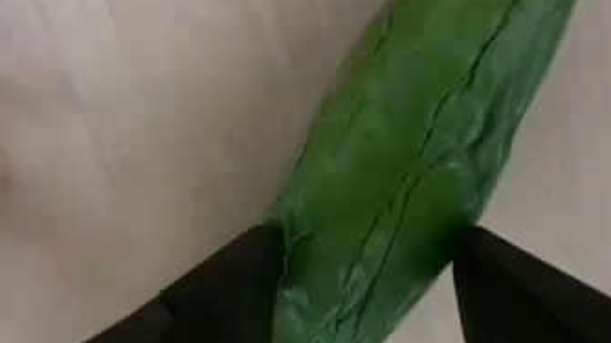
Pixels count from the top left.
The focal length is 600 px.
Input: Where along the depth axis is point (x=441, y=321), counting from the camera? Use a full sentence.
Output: From where the picture was taken, point (x=441, y=321) is about 12.3 centimetres away.
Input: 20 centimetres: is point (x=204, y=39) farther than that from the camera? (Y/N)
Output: N
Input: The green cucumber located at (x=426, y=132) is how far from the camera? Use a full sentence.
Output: Along the camera's viewing axis, the green cucumber located at (x=426, y=132) is 9.2 centimetres out.
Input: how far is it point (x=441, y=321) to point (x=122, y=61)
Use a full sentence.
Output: In the real scene, point (x=441, y=321) and point (x=122, y=61) are separated by 8.1 centimetres, point to point.
